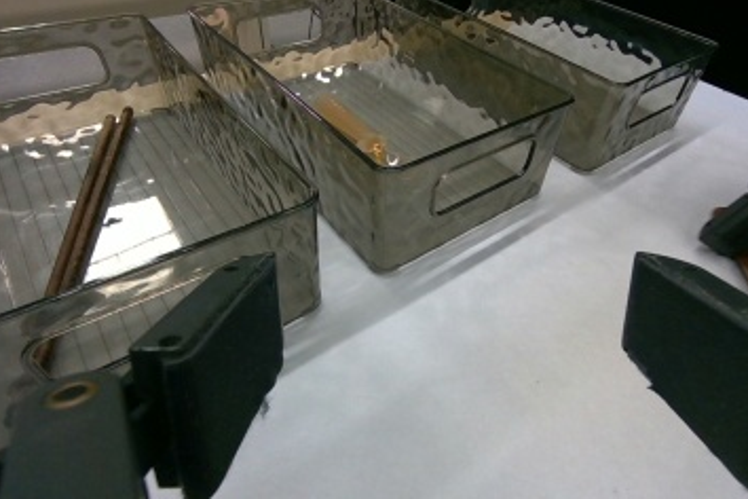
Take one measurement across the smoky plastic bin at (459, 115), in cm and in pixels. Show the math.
True span ≈ 27.0 cm
Edges: (200, 42), (516, 204)
Span in the image = √((516 − 200)² + (204 − 42)²) = 355 px
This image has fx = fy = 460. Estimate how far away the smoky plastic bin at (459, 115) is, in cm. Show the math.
Depth = focal length × true span ÷ span in the image = 460 × 27.0 ÷ 355 = 35.0 cm
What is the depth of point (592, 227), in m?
0.32
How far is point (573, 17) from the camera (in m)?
0.47
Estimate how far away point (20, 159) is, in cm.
32.0
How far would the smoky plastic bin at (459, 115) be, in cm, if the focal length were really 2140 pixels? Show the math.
Depth = focal length × true span ÷ span in the image = 2140 × 27.0 ÷ 355 = 162.8 cm
